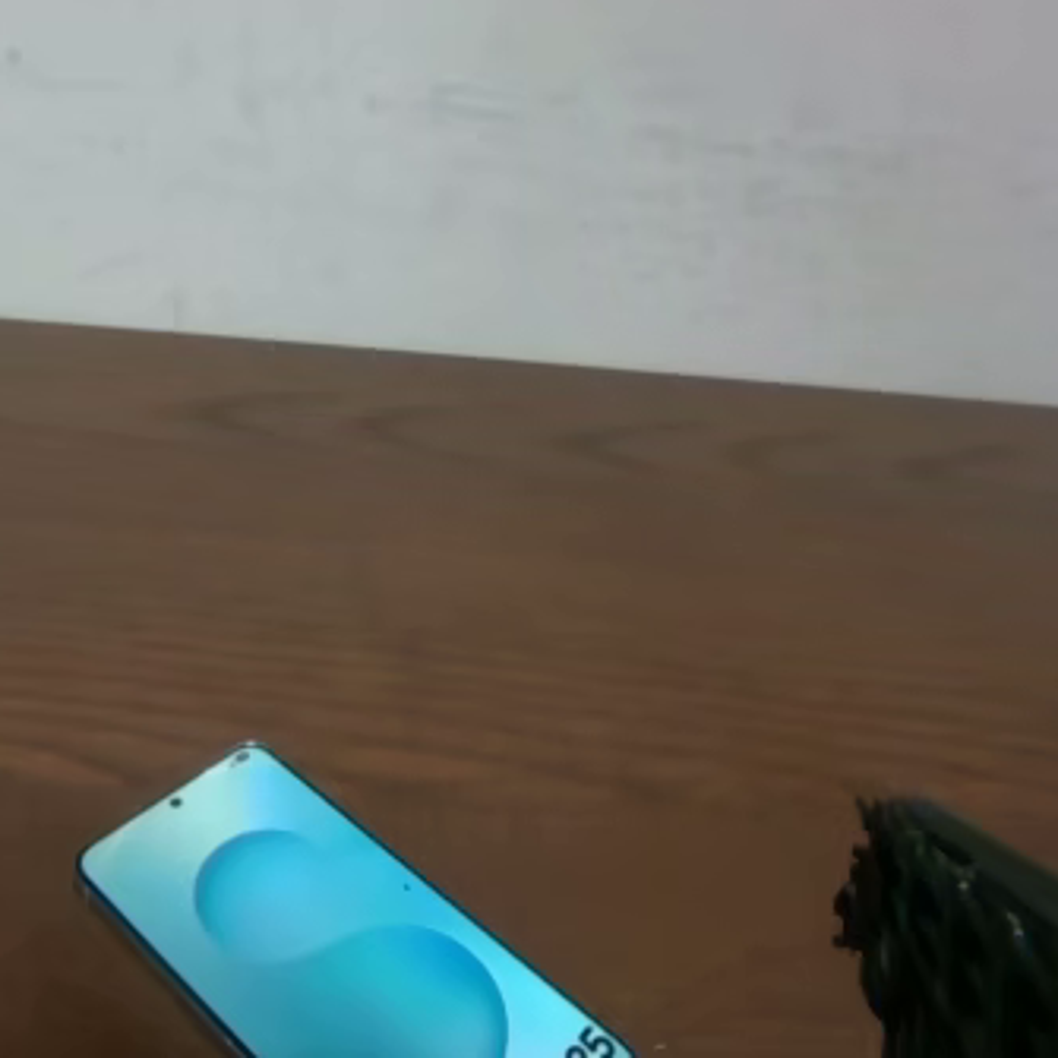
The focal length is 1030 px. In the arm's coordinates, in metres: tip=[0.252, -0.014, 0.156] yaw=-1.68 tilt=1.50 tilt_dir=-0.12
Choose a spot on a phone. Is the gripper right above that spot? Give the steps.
Phone: pixel (317, 949)
Going straight down, the gripper lands: below the picture
Offset right in the picture: about 0.003 m
Offset up in the picture: about 0.102 m
Picture right, in the arm's axes = (cos(yaw), sin(yaw)) = (cos(-1.68), sin(-1.68)) = (-0.109, -0.994)
Picture up, in the arm's axes = (-sin(yaw), cos(yaw)) = (0.994, -0.109)
Move = offset right * picture right + offset up * picture up = 0.003 * (-0.109, -0.994) + 0.102 * (0.994, -0.109) = (0.101, -0.014) m
New position = tip + move = (0.252, -0.014) + (0.101, -0.014) = (0.353, -0.028) m
Length of the move = sqrt(0.101^2 + (-0.014)^2) = 0.102 m
Lined up (within 0.02 m)? 0.102 >= 0.02, so no
